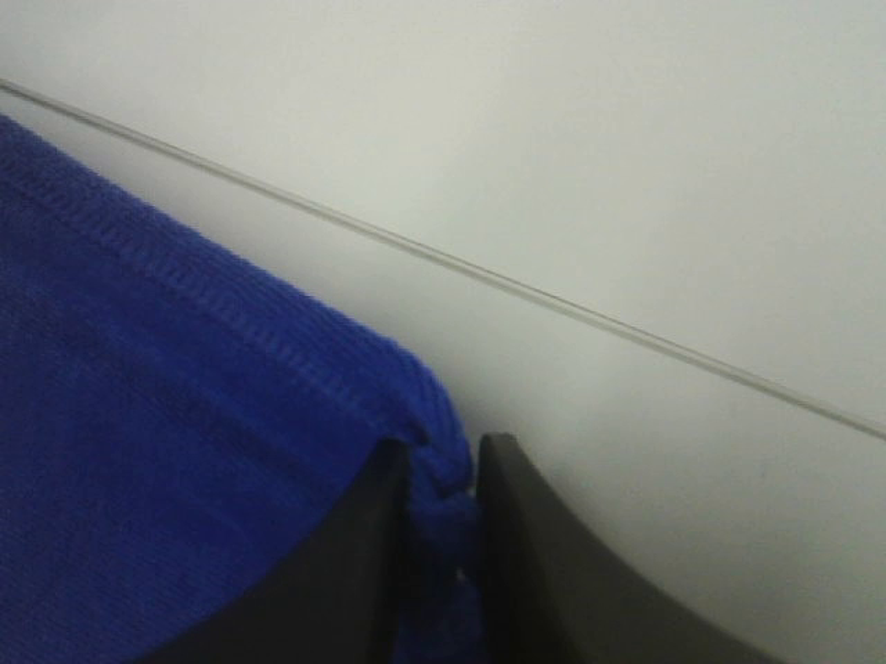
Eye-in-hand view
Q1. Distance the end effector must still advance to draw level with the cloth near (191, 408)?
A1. 1.3 inches.

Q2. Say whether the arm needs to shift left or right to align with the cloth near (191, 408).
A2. My answer: left.

